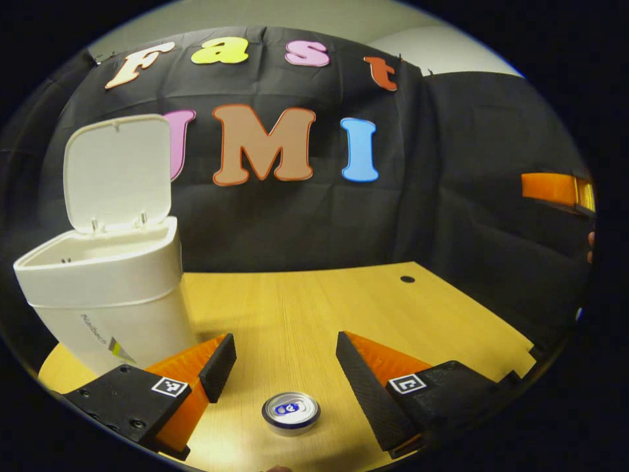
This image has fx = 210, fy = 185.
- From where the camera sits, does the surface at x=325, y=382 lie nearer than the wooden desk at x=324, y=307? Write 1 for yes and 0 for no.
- 1
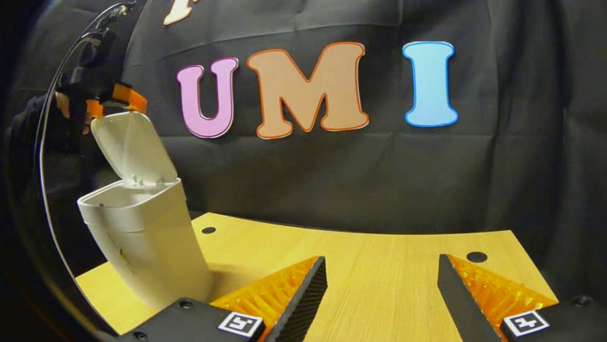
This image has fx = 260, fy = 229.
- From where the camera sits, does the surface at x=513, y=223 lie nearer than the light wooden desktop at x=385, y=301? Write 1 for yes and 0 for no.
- 0
